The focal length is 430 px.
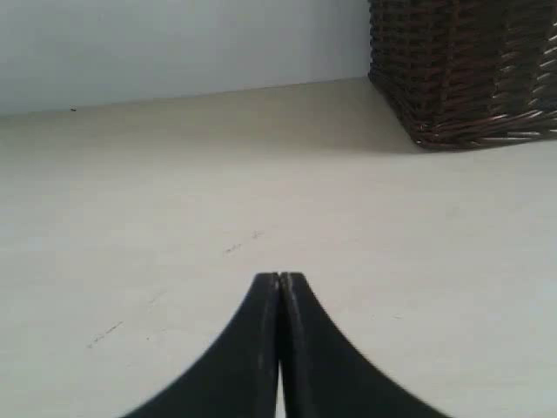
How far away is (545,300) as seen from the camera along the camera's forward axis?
0.305 m

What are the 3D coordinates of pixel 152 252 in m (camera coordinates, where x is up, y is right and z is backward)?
(-0.056, -0.111, -0.383)

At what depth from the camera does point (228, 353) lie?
77mm

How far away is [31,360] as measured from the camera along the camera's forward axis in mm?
304

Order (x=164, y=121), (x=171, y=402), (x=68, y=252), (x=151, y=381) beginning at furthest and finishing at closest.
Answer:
(x=164, y=121), (x=68, y=252), (x=151, y=381), (x=171, y=402)

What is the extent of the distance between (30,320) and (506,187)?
1.399 ft

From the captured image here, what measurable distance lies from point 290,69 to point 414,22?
0.265 m

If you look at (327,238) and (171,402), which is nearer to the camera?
(171,402)

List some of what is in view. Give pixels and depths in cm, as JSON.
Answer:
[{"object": "basket", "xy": [470, 70], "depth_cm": 40.9}]

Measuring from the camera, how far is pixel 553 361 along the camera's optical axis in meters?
0.267

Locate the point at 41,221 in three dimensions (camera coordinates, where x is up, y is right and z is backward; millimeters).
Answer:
(-32, -238, -437)

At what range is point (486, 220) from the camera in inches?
14.77

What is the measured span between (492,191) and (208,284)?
276mm

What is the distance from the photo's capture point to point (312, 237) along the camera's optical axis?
37.8 centimetres

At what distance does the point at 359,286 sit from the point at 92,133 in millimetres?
444

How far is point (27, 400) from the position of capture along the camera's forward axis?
0.280 metres

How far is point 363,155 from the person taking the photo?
0.481 m

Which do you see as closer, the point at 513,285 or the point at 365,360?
the point at 365,360
